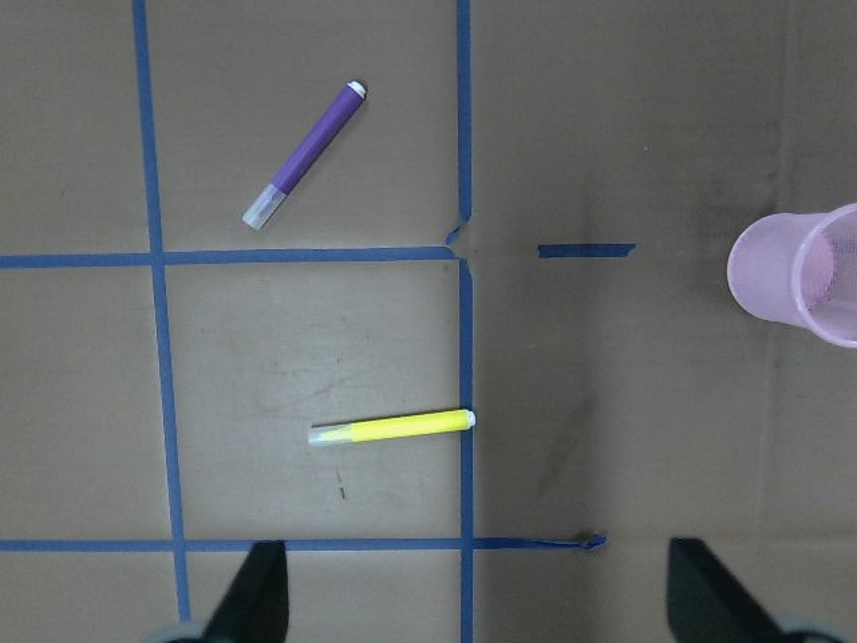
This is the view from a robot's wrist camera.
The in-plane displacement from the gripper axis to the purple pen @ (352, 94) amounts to 7.0 centimeters to the left and 19.4 centimeters up.
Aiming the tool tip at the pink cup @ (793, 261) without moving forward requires 20.9 centimeters to the right and 7.2 centimeters up.
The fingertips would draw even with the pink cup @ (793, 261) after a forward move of 22.7 centimeters.
